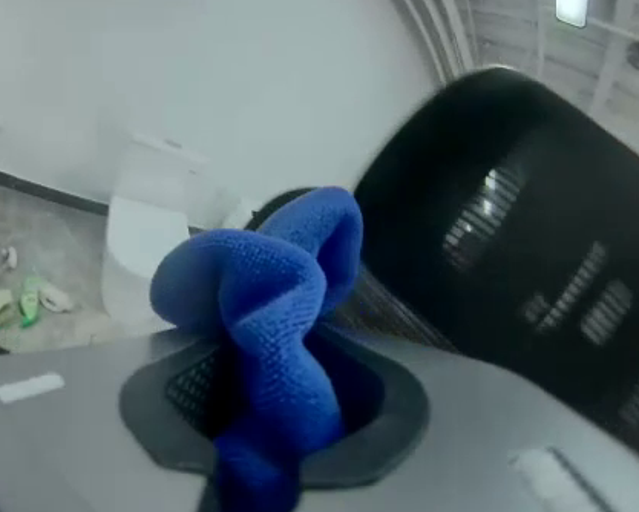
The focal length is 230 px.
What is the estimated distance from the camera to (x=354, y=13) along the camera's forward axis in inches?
44.60

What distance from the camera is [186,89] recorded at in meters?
0.949

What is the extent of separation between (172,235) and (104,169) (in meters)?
0.735

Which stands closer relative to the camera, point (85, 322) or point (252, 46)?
point (85, 322)

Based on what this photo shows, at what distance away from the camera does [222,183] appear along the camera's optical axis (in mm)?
1511

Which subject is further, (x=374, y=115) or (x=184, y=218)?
(x=374, y=115)

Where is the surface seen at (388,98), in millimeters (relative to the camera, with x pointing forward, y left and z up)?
(1869, -709, 1442)

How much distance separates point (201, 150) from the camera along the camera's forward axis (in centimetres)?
126.1

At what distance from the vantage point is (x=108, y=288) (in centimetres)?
74.6

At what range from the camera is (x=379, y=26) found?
1308 millimetres

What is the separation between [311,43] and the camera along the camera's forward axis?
1.155m

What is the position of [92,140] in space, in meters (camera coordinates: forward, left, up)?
(0.810, 1.253, 0.578)

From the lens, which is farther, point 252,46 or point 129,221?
point 252,46

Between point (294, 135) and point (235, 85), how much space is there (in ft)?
1.974

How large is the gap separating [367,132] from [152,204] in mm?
1907

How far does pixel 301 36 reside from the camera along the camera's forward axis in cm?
108.0

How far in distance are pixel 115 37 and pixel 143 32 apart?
15.0 cm
